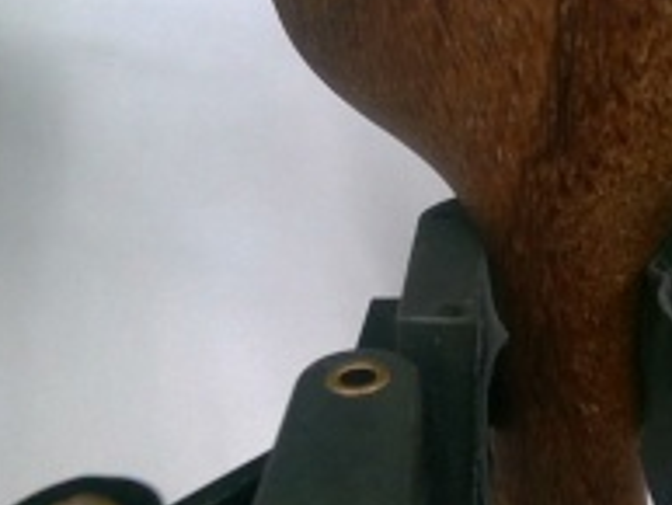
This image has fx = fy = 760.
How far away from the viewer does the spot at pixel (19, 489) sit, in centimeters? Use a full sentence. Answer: Along the camera's viewing axis, the spot at pixel (19, 489) is 18.3 cm out.
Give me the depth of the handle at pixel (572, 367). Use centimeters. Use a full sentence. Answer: Measured from the camera, the handle at pixel (572, 367) is 7.8 cm away.
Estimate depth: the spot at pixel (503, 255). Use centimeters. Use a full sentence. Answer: The distance between the camera and the spot at pixel (503, 255) comes out to 7.9 cm.
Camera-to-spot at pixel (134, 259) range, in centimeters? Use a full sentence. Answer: The spot at pixel (134, 259) has a depth from the camera of 23.1 cm.
